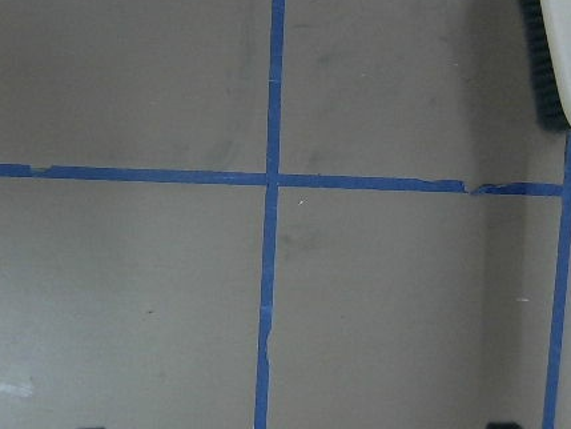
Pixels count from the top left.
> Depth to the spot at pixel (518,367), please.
0.518 meters.
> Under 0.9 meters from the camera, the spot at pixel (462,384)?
Yep.
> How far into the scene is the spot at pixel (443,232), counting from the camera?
0.503 meters.
